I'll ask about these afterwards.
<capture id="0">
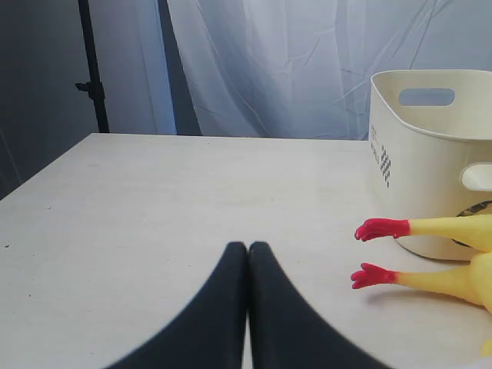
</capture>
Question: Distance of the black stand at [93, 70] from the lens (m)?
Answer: 0.790

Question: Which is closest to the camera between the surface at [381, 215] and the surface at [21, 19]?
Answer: surface at [381, 215]

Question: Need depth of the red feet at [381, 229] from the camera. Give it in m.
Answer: 0.324

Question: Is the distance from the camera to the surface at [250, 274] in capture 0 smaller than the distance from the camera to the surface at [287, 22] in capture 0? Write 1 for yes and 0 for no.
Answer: 1

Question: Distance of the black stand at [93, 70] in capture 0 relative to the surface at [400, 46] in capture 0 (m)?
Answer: 0.610

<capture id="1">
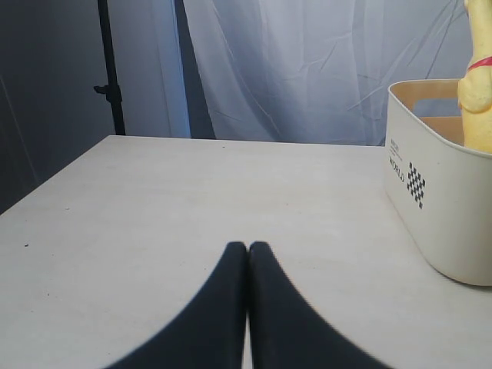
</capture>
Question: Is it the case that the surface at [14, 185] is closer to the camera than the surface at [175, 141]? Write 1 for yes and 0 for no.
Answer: 0

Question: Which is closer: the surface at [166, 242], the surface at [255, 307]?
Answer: surface at [255, 307]

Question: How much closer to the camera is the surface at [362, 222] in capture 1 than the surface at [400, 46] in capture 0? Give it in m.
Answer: 0.244

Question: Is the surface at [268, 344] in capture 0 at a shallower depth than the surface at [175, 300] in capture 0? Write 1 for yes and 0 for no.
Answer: 1

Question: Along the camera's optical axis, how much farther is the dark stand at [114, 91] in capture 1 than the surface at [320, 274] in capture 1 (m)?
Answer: 0.423

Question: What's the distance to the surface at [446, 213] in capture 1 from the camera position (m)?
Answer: 0.360

